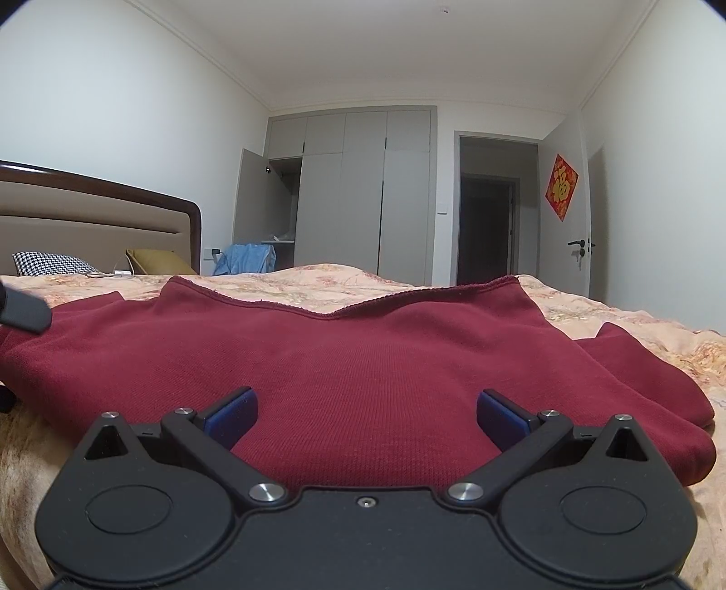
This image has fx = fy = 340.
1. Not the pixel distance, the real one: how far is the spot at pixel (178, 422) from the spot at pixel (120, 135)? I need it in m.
2.29 metres.
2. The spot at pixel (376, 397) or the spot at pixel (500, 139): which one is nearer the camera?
The spot at pixel (376, 397).
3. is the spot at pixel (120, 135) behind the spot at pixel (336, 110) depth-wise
Nope.
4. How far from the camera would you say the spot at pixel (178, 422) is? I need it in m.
0.08 metres.
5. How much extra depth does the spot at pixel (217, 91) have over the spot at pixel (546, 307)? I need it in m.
1.62 metres.
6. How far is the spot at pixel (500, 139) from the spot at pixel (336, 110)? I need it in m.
1.60 metres.
